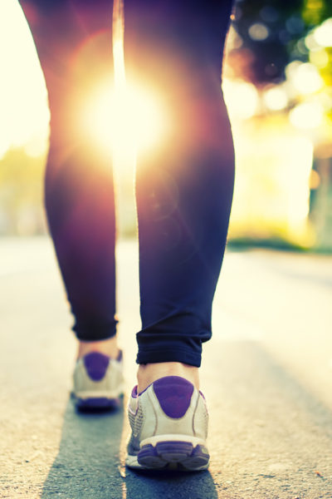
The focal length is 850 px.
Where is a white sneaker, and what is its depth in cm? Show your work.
Position in the image: (168, 427)
Edges: (167, 468), (169, 376)
Size in pixels = √((169 − 167)² + (468 − 376)²) = 92 px
Real size ≈ 10.1 cm
Depth = focal length × real size / size in pixels = 850 × 10.1 / 92 = 93.3 cm
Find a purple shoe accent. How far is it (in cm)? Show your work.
Position in the image: (173, 395)
Edges: (167, 376), (181, 417)
Size in pixels = √((181 − 167)² + (417 − 376)²) = 43 px
Real size ≈ 4.8 cm
Depth = focal length × real size / size in pixels = 850 × 4.8 / 43 = 94.9 cm
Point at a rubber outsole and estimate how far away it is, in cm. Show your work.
Position in the image: (171, 457)
Edges: (127, 458), (209, 456)
Size in pixels = √((209 − 127)² + (458 − 456)²) = 82 px
Real size ≈ 8.8 cm
Depth = focal length × real size / size in pixels = 850 × 8.8 / 82 = 91.2 cm
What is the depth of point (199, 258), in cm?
99.5
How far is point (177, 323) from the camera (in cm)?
96.6
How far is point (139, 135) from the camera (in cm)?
102.6
